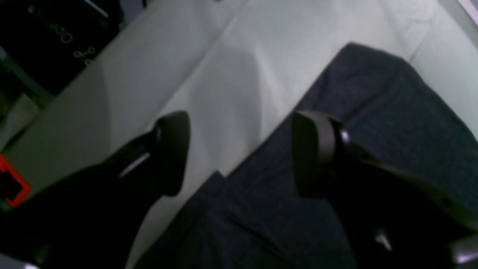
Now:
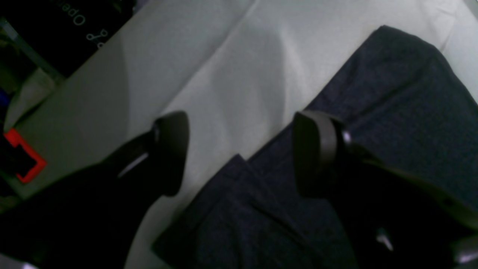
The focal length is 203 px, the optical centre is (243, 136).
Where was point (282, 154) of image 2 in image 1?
[260, 169]
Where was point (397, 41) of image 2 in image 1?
[367, 56]
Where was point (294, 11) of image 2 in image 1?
[267, 32]
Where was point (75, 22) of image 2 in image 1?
[63, 40]
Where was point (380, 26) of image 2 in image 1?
[347, 43]
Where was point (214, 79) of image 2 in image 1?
[192, 99]
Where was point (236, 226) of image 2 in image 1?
[217, 242]
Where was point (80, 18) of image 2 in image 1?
[68, 36]
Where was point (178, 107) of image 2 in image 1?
hidden
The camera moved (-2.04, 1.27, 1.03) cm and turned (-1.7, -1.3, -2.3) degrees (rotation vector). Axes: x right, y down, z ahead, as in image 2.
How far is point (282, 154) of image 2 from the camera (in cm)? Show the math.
Match in image 1: (260, 169)
Lens distortion: small
Without the rotation = (260, 169) rotated by (1.7, 1.3, 2.3) degrees = (263, 164)
Parallax in x = 263 − 282 = -19 px
Pixels from centre = 263 − 243 = 20 px
Depth = (focal length × move right − pixels from centre × move ahead) / parallax = (203 × (-2.04) − 20 × 1.03) / (-19) = (-414.12 − 20.6) / (-19) = -434.72 / (-19) = 22.9 cm
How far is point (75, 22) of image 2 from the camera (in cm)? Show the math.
Match in image 1: (63, 40)
Lens distortion: small
Without the rotation = (63, 40) rotated by (1.7, 1.3, 2.3) degrees = (73, 27)
Parallax in y = 27 − 22 = 5 px, too small to triangulate
Depth ≈ 65.1 cm
